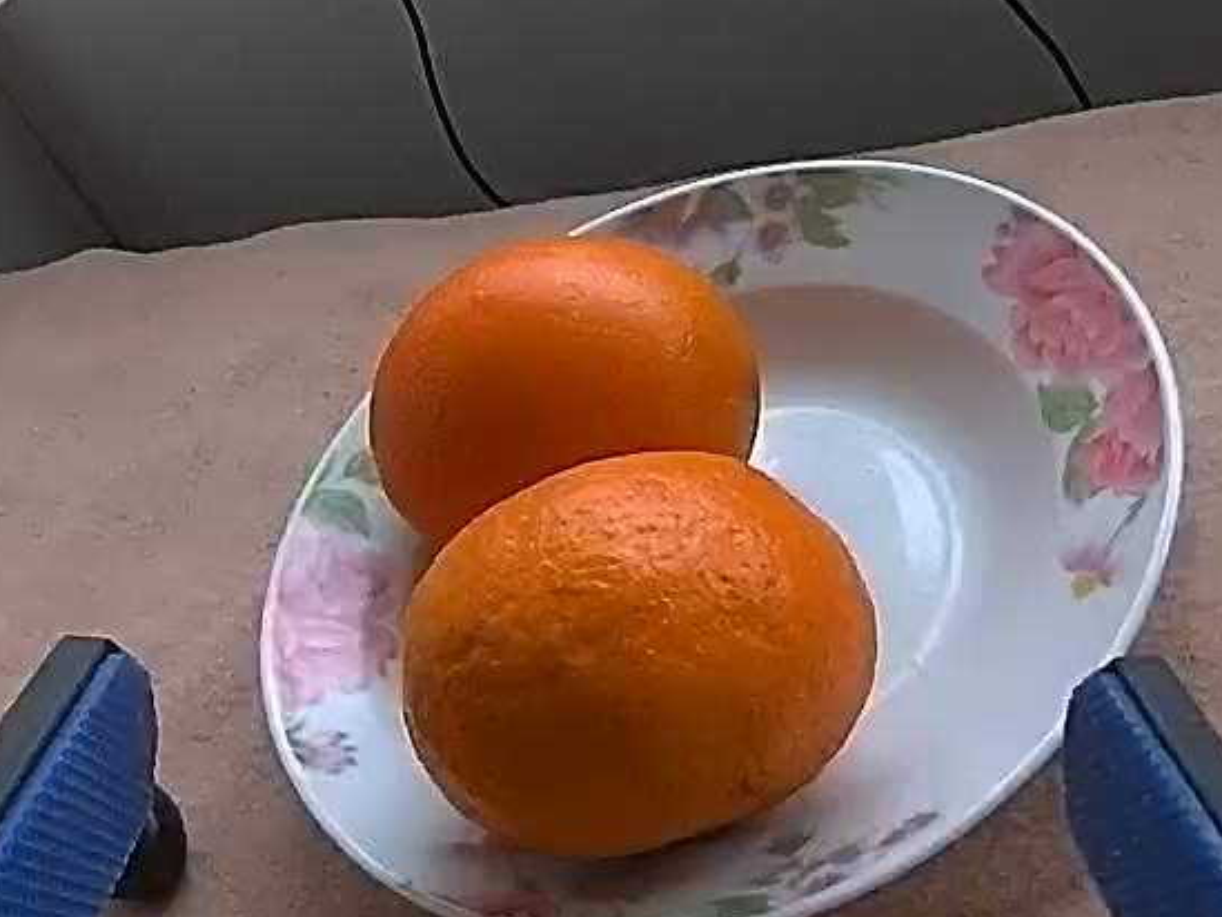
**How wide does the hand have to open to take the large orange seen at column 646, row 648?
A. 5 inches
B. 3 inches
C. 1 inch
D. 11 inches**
B

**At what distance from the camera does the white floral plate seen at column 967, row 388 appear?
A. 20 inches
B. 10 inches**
B

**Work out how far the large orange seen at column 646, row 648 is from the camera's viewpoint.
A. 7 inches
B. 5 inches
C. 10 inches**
A

